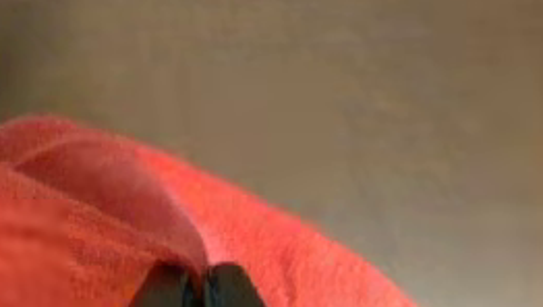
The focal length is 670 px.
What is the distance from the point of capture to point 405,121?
1.192ft

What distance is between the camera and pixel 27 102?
12.96 inches

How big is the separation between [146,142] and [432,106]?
15.2 centimetres

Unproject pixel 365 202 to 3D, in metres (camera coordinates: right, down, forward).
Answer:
(0.047, 0.025, 0.354)

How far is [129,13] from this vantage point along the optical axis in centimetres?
34.6

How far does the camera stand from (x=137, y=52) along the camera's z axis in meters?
0.344

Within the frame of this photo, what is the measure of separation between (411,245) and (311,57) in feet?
0.362

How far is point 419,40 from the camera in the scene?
1.219 feet

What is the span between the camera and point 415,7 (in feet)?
1.227

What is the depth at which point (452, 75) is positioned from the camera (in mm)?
372

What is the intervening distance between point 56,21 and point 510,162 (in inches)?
9.80

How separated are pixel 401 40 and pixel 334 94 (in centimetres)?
4.7

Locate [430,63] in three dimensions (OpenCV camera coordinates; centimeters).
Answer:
(8.3, -4.8, 37.1)

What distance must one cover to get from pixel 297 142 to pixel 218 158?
42mm

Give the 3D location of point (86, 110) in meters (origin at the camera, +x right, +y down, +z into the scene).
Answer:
(-0.094, -0.021, 0.333)

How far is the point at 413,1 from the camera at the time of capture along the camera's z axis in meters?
0.374

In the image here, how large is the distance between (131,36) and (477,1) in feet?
0.617

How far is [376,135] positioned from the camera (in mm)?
360
